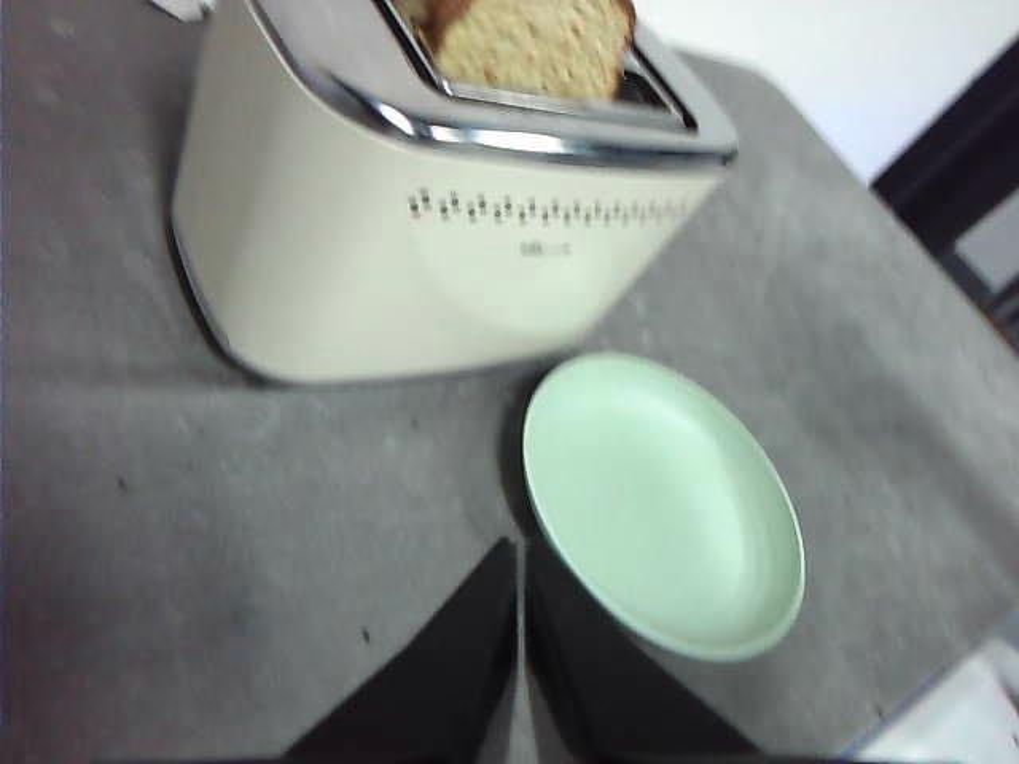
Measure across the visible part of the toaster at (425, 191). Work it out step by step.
True size ~ 27.9 cm
Opposite edges: (175, 191), (710, 191)
Apparent size = 710 - 175 = 535 px
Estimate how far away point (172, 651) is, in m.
0.29
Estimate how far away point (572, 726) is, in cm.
7.8
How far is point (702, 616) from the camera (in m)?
0.41
